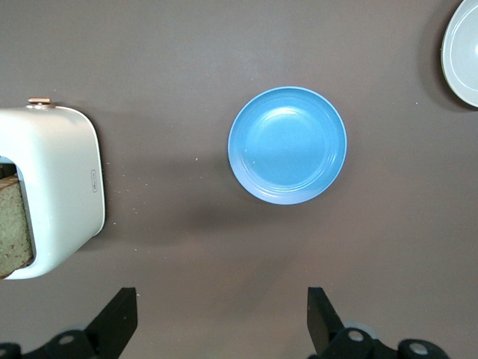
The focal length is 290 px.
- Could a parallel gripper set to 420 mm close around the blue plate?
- Yes.
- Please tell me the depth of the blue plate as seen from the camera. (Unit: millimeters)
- 499 mm.
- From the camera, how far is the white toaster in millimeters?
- 369 mm.
